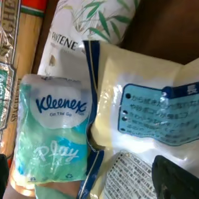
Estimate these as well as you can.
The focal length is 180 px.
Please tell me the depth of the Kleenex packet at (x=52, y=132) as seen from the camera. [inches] 4 in
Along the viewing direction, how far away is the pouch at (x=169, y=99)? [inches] 3 in
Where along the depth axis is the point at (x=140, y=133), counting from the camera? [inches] 4 in
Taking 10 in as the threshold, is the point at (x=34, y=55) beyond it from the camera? No
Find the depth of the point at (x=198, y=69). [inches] 3 in
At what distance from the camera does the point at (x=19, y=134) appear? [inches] 4 in
